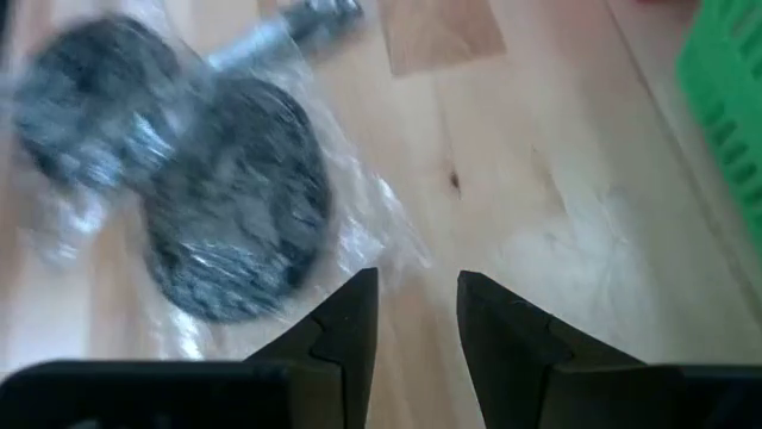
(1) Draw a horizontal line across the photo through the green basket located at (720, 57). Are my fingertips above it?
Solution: no
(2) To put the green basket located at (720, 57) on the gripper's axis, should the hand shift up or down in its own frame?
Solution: up
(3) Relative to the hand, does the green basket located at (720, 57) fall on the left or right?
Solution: right
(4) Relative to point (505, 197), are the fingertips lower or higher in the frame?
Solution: lower
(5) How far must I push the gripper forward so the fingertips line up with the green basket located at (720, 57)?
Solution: ~0.027 m
